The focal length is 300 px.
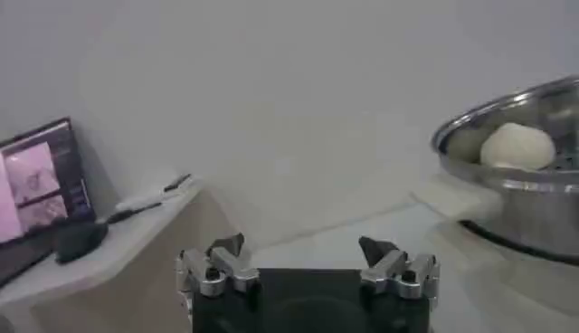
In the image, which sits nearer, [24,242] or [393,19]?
[393,19]

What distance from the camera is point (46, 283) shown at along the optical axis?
40.5 cm

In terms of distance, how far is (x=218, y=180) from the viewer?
0.684m

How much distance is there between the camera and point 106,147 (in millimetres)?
689

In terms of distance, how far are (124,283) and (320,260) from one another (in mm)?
540

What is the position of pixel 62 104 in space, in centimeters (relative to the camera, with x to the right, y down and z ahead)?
(-51.7, -15.0, 67.3)

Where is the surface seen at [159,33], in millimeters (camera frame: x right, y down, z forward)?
(-272, -284, 617)

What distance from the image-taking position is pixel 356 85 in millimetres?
602

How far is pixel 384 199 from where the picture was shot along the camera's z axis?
657mm

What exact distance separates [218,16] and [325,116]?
293mm

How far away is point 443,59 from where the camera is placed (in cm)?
57.1

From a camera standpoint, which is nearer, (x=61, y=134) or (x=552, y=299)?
(x=552, y=299)

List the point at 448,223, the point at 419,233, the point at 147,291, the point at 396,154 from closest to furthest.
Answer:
the point at 448,223, the point at 419,233, the point at 396,154, the point at 147,291

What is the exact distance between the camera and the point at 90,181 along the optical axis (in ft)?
2.334

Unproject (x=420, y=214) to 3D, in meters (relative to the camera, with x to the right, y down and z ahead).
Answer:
(0.265, 0.091, 0.607)

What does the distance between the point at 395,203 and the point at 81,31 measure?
2.528 feet

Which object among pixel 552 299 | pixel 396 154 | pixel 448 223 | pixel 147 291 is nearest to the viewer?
pixel 552 299

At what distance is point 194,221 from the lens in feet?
2.344

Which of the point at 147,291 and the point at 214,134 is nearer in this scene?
the point at 214,134

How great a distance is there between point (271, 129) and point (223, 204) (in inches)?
8.35

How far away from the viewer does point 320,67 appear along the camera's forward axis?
0.601 meters

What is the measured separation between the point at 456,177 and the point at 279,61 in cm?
43.5

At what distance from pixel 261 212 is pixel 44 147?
1.698 ft
